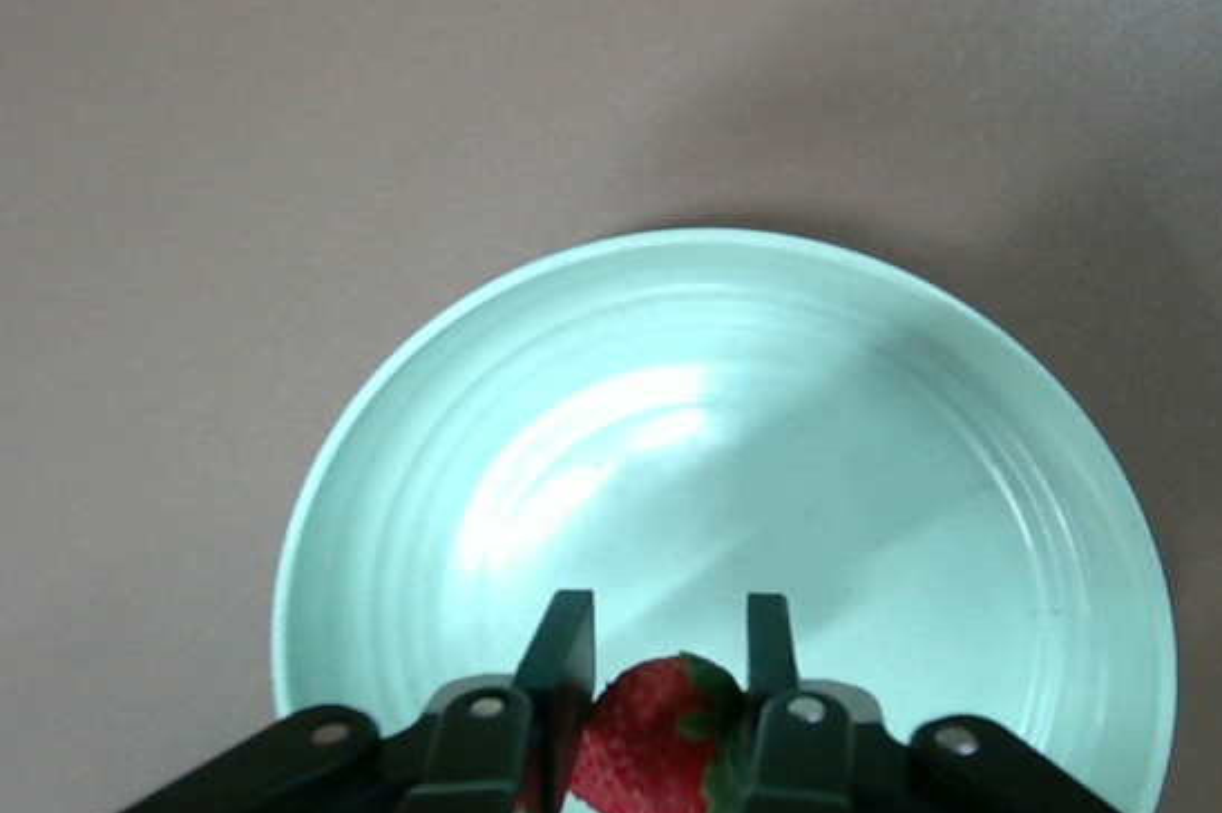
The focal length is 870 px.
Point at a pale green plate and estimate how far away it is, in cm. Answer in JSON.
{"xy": [682, 421], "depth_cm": 20.4}
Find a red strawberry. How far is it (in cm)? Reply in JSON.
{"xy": [662, 767], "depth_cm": 13.4}
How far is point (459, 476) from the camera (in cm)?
20.7
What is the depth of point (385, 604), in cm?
20.8
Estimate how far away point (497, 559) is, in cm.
21.1
